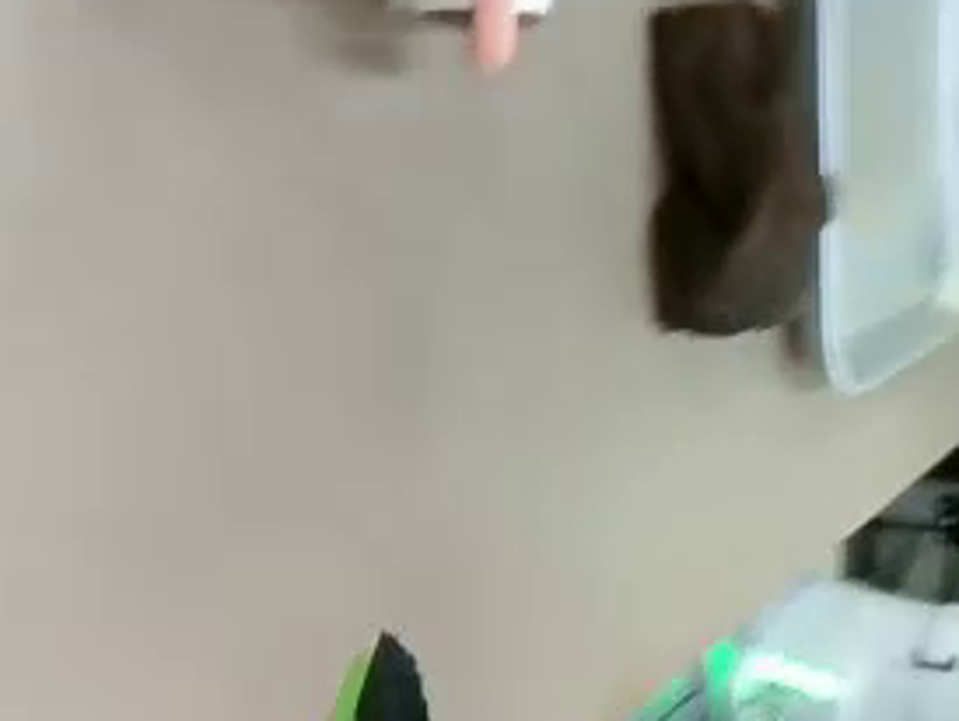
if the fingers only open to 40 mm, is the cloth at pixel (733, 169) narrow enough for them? Nope.
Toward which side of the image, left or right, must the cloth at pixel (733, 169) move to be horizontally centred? Left.
